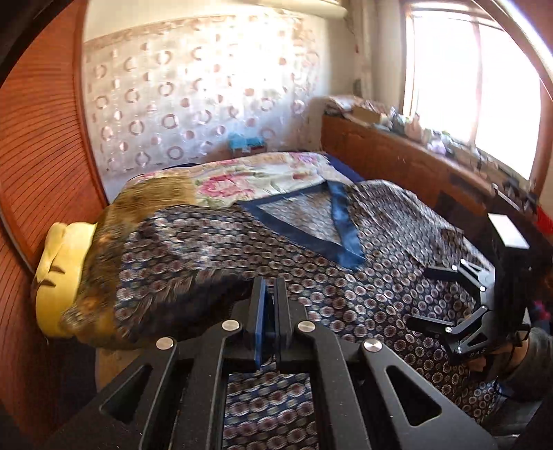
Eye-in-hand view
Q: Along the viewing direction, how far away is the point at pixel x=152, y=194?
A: 1.1 feet
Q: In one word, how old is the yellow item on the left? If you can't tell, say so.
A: Unknown
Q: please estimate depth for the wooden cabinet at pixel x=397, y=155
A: 4.5 feet
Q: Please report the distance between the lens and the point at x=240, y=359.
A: 0.2 feet
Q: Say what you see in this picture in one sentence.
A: A dark patterned fabric is spread out in front of me in a bedroom, with my black gripper in the foreground, another black gripper device on the right, and a bright window behind it.
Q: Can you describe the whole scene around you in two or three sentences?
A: I'm in a room where a dark fabric with a pattern of small rings and a blue trim is laid out, with flowery and golden-brown fabrics behind it. A yellow item with dark spots sits on the left, and a black gripper device is held by a hand on the right. A pale wall covering with a circle pattern hangs at the back, and a wooden cabinet with assorted items on top stands below a bright window.
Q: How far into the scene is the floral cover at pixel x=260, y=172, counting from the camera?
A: 4.0 feet
